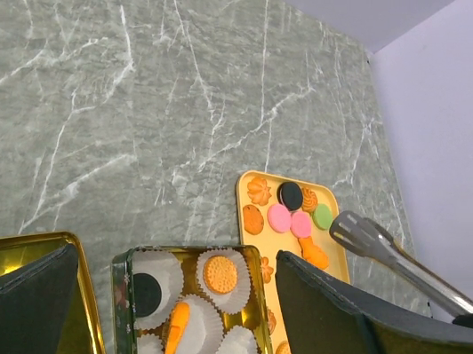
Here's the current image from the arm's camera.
Question: Were the orange cookie near <252, 215> moved across to the gripper's other side, would it appear right of the gripper in the image?
Answer: no

Question: If the wrist camera were remounted upside down, on which side of the gripper would the golden round cookie near <220, 272> show up in its photos, right or left?
Answer: left

